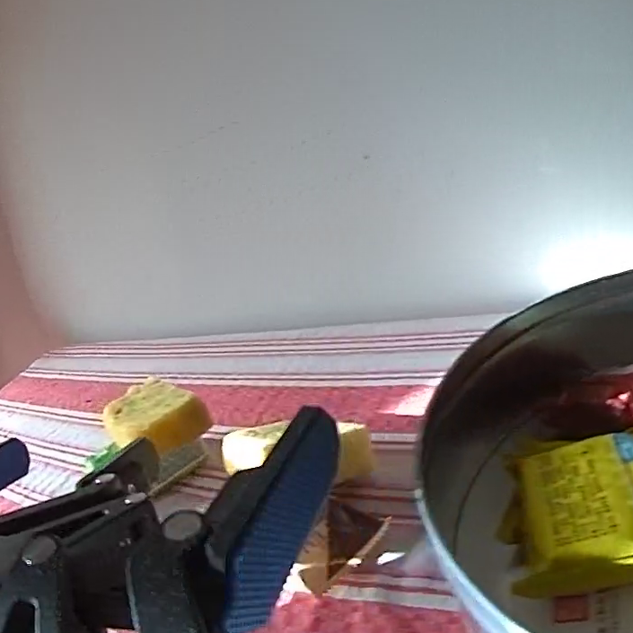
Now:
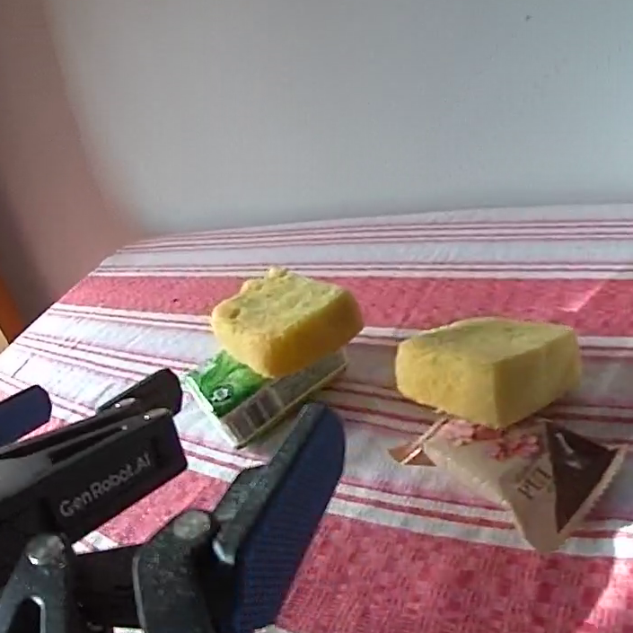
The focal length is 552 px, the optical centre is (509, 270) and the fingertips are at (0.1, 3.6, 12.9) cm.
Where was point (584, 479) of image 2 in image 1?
[354, 542]
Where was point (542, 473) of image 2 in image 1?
[319, 535]
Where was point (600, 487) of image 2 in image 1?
[365, 549]
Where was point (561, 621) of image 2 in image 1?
out of view
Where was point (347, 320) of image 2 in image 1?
[197, 418]
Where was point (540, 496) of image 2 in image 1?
[315, 552]
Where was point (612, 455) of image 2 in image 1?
[380, 525]
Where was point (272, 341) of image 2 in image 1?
[140, 432]
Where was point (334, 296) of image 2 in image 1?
[188, 399]
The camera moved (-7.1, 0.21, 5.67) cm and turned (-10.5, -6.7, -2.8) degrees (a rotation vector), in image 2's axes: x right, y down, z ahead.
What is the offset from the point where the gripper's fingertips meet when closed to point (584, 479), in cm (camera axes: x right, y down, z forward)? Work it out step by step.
In image 1: (354, 542)
Lens distortion: too large to triangulate
Depth by eye ≈ 17.7 cm
Right of the camera ≈ 2.6 cm
Down from the camera ≈ 7.1 cm
Offset = (right, down, depth) - fingertips = (2.6, 7.1, 17.7) - (0.1, 3.6, 12.9) = (2.5, 3.5, 4.8) cm
Between the fingers? no
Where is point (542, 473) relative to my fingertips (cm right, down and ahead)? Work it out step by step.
In image 1: (319, 535)
Lens distortion: too large to triangulate
Depth by eye ≈ 17.4 cm
Right of the camera ≈ 1.1 cm
Down from the camera ≈ 6.7 cm
Offset = (right, down, depth) - fingertips = (1.1, 6.7, 17.4) - (0.1, 3.6, 12.9) = (1.0, 3.1, 4.5) cm
Between the fingers? no
